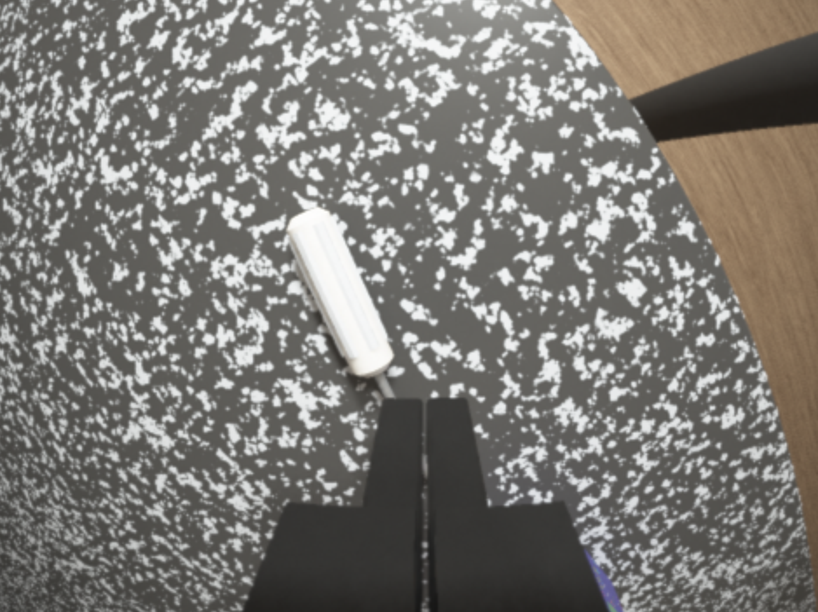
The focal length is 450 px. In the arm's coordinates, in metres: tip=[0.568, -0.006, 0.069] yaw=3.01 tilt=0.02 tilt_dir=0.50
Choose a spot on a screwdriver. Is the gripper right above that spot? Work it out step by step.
Screwdriver: pixel (340, 295)
Going straight down, the gripper lands at: (426, 361)
Offset right in the image: about -0.028 m
Offset up in the image: about 0.031 m
Image right, in the arm's axes = (cos(yaw), sin(yaw)) = (cos(3.01), sin(3.01)) = (-0.991, 0.131)
Image up, in the arm's axes = (-sin(yaw), cos(yaw)) = (-0.131, -0.991)
Move = offset right * image right + offset up * image up = -0.028 * (-0.991, 0.131) + 0.031 * (-0.131, -0.991) = (0.024, -0.034) m
Goal = tip + move = (0.568, -0.006) + (0.024, -0.034) = (0.592, -0.040) m
Distance to move = sqrt(0.024^2 + (-0.034)^2) = 0.042 m
Lined up (within 0.02 m)? 0.042 >= 0.02, so no
